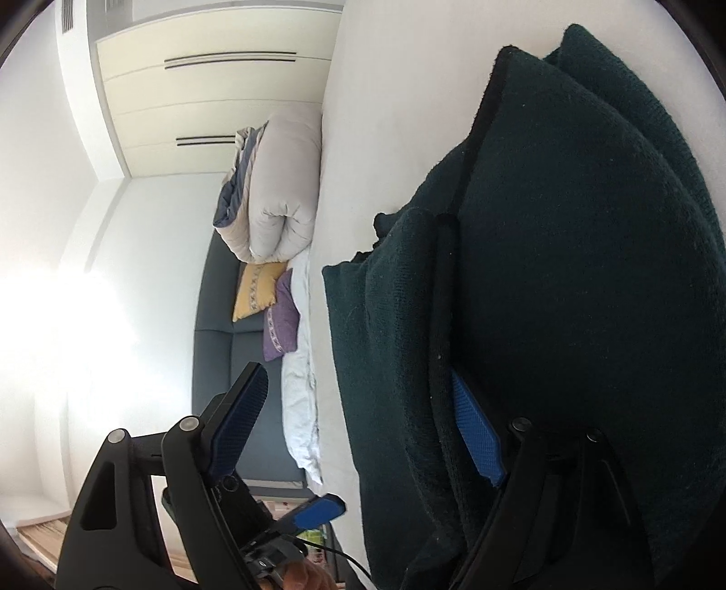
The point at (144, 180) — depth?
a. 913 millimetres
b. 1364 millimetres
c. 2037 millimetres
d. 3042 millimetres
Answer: c. 2037 millimetres
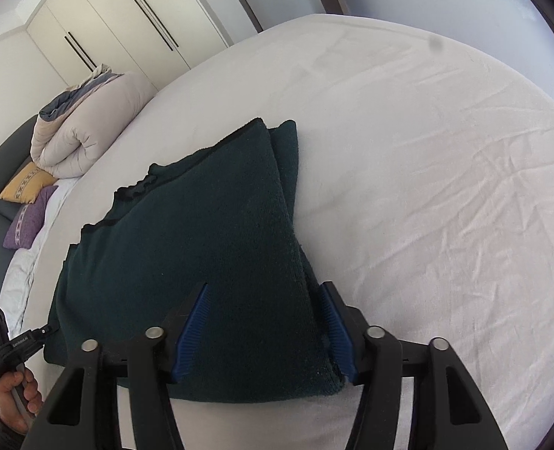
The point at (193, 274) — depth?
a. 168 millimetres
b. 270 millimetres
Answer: a. 168 millimetres
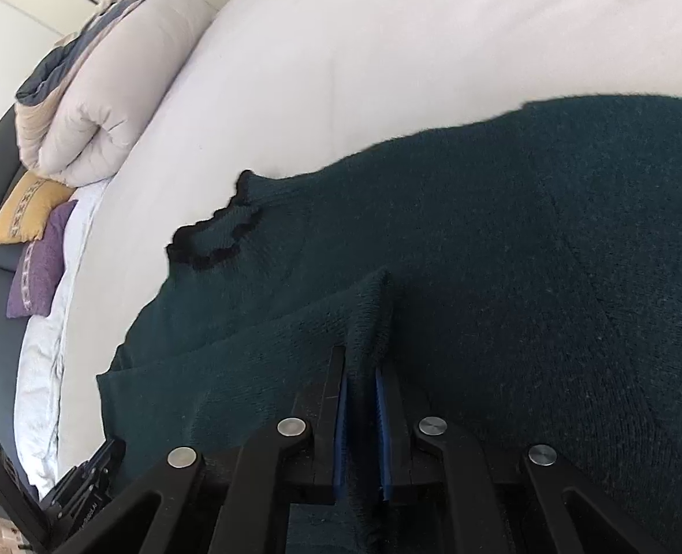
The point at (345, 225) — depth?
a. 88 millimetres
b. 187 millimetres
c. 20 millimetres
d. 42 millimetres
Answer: b. 187 millimetres
